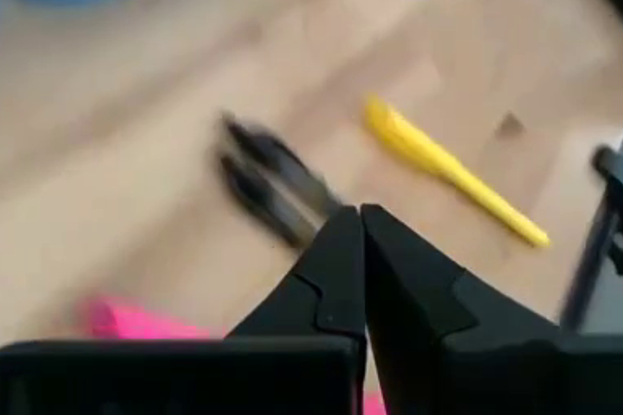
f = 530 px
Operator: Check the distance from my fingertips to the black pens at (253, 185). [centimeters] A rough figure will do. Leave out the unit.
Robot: 12
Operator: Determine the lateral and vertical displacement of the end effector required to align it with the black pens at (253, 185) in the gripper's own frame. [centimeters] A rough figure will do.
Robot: left: 3, down: 4
